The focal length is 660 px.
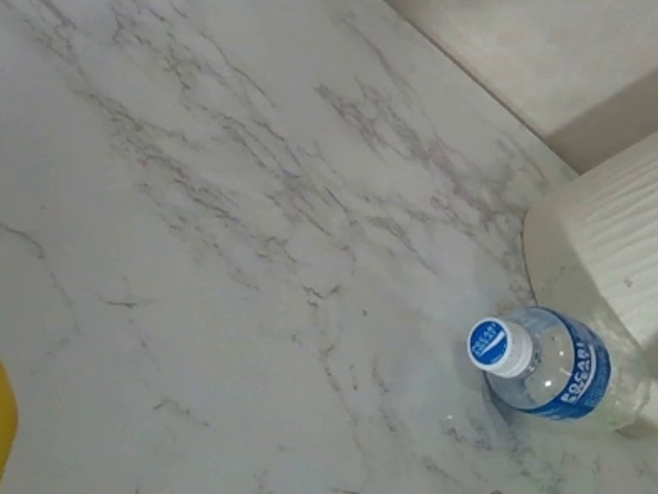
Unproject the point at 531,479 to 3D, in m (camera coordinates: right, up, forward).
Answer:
(0.123, -0.140, 0.409)

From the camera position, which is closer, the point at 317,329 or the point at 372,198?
the point at 317,329

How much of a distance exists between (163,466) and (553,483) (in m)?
0.285

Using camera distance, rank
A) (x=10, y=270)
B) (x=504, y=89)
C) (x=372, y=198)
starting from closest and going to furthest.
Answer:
(x=10, y=270) → (x=372, y=198) → (x=504, y=89)

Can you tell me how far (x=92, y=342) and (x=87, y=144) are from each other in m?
0.082

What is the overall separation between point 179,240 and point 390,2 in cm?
37.6

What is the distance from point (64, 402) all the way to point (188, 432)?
49 millimetres

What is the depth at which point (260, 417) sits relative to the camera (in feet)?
0.903

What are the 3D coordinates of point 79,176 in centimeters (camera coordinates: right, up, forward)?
(-9.8, 2.8, 25.6)

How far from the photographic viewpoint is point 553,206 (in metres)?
0.553

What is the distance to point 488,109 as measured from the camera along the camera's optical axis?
625 millimetres

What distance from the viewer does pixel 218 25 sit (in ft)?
1.187

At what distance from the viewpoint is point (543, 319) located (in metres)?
0.394

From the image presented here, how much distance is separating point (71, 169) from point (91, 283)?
4.7 centimetres

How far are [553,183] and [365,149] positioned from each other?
0.324m

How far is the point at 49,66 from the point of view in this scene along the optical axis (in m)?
0.265

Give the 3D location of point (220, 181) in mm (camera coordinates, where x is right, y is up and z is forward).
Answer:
(-52, 32, 313)

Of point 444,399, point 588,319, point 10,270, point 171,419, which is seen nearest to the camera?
point 10,270

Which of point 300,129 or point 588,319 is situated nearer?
point 300,129

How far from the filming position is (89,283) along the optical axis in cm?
24.1

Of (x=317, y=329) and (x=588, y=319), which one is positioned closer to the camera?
(x=317, y=329)

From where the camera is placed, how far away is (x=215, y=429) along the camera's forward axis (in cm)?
25.7

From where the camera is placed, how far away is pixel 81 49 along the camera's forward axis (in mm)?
281
